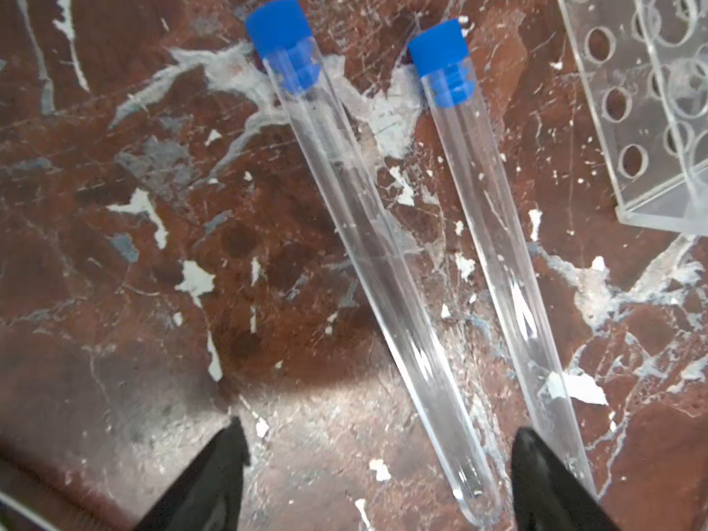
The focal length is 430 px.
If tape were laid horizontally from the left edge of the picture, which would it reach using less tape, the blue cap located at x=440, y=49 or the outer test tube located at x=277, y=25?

the outer test tube

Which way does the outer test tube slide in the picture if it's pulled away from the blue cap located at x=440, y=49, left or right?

left

